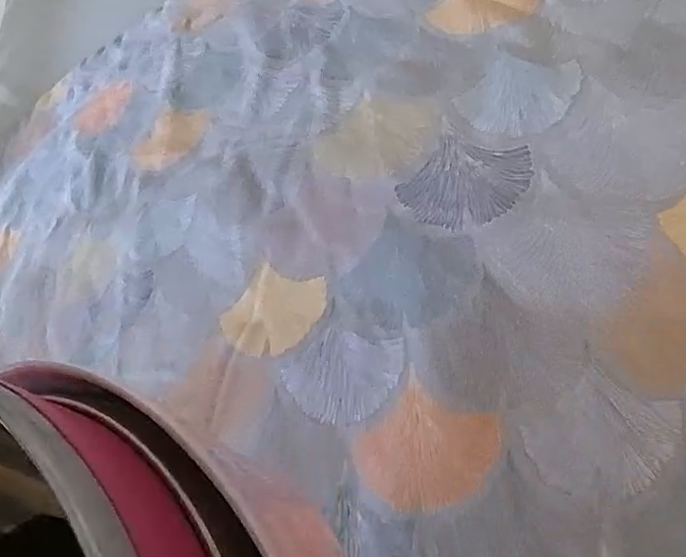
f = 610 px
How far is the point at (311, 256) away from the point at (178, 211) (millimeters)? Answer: roughly 97mm
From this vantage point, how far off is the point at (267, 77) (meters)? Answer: roughly 0.323m
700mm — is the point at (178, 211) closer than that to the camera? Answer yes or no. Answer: yes
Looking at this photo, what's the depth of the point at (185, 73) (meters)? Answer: roughly 0.364m
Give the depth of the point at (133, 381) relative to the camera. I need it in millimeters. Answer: roughly 298mm
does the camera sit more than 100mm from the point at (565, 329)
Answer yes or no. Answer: yes
